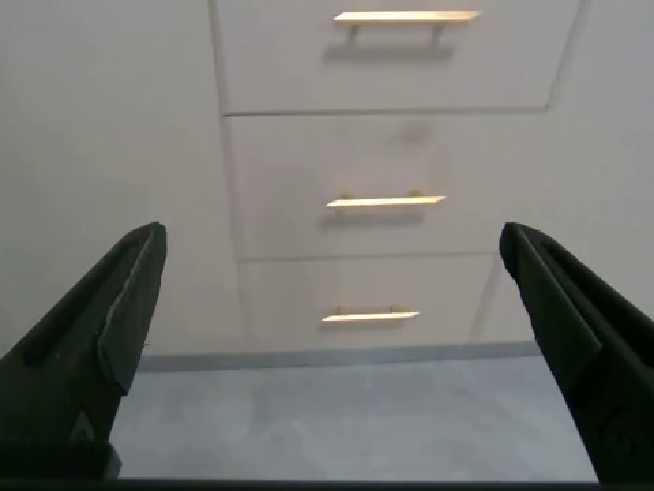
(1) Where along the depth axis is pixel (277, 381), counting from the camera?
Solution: around 83.3 centimeters
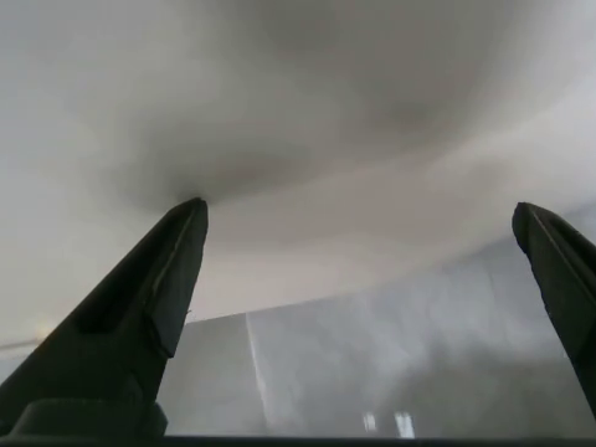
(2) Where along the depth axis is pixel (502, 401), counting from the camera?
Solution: around 59.8 centimeters
